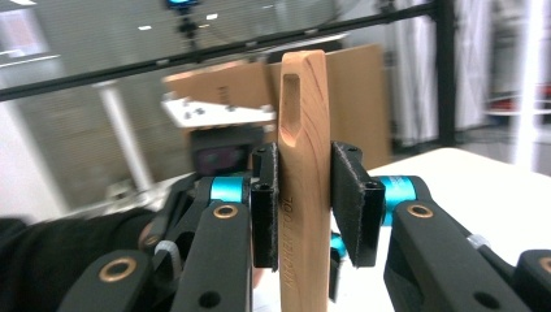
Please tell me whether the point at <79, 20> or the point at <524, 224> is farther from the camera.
The point at <79, 20>

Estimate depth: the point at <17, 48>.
202 cm

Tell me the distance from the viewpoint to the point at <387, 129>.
202 cm

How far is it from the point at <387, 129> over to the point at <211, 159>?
202 cm

